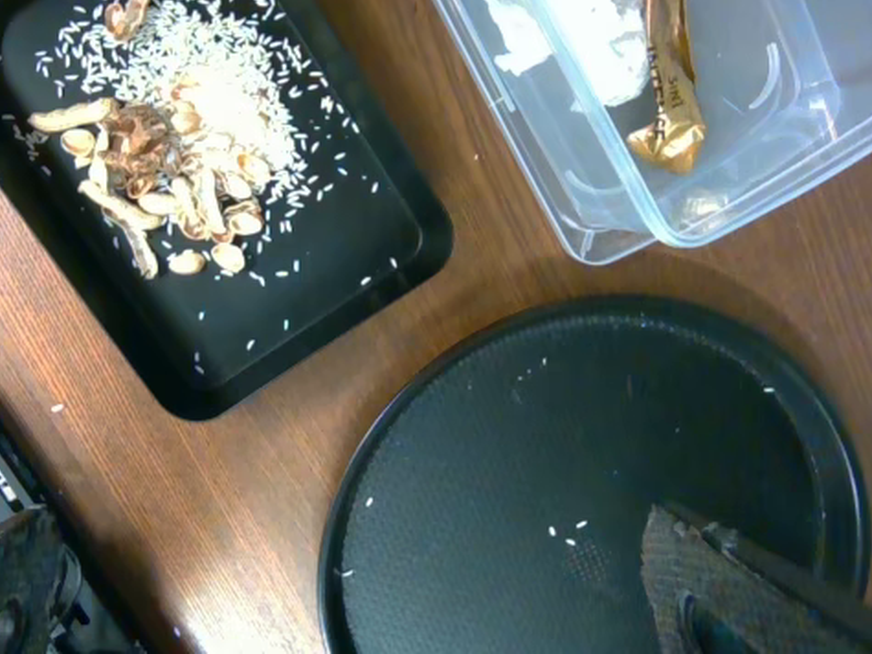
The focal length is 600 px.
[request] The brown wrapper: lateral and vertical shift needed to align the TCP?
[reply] Right: 17.8 centimetres and up: 1.7 centimetres
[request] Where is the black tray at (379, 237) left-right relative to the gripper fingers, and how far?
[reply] Right: 1.3 centimetres
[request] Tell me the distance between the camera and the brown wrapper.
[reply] About 33.9 centimetres
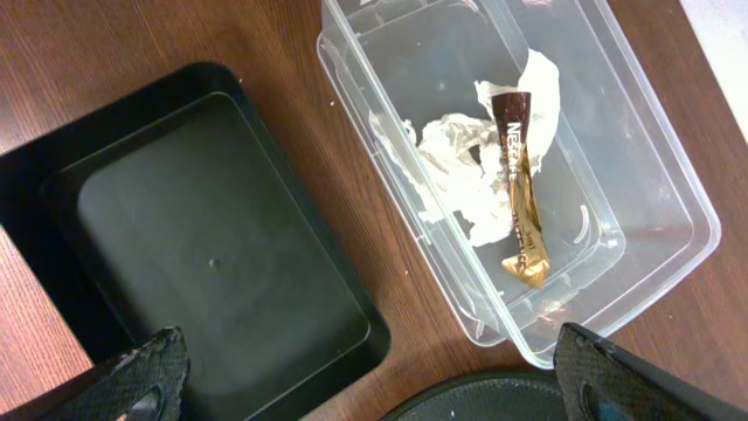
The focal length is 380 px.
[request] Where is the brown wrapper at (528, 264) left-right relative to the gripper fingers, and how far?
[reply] Right: 13.7 centimetres
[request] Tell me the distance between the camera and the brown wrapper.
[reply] About 33.8 centimetres
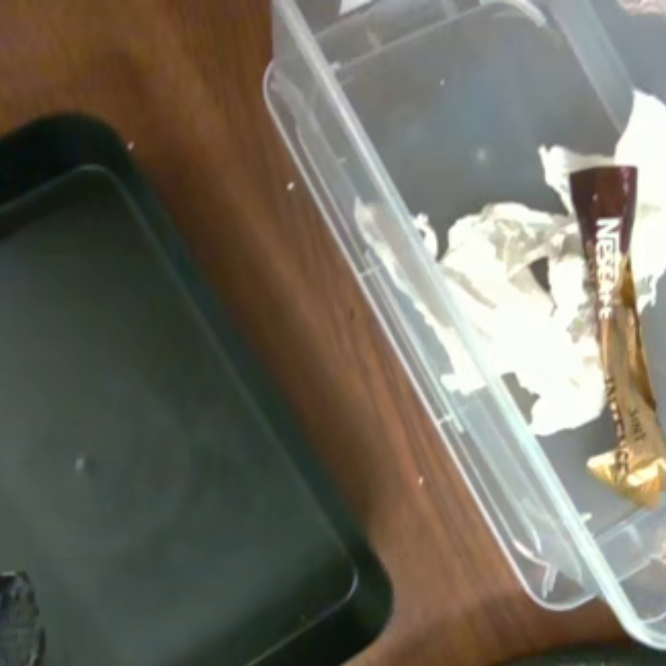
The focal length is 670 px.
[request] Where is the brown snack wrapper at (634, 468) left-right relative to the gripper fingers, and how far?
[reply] Right: 13.5 centimetres
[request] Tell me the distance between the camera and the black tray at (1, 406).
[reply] About 30.9 centimetres
